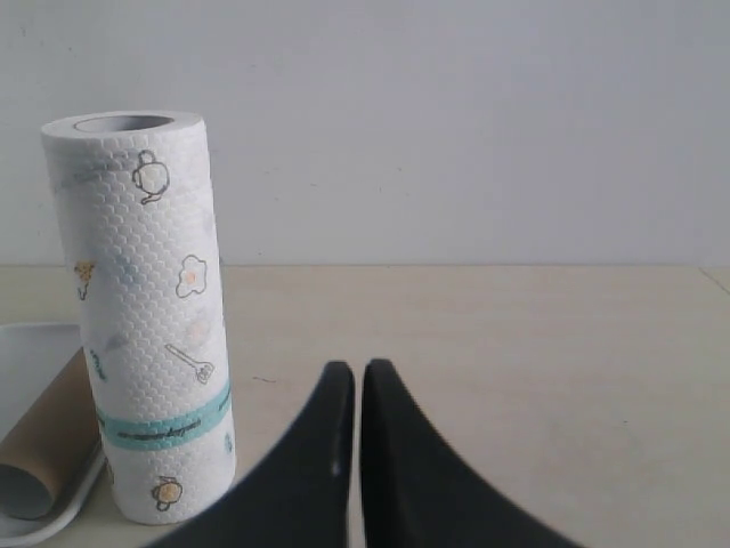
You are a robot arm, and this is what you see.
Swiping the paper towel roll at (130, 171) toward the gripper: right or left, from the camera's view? right
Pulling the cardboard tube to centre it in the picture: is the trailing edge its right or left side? left
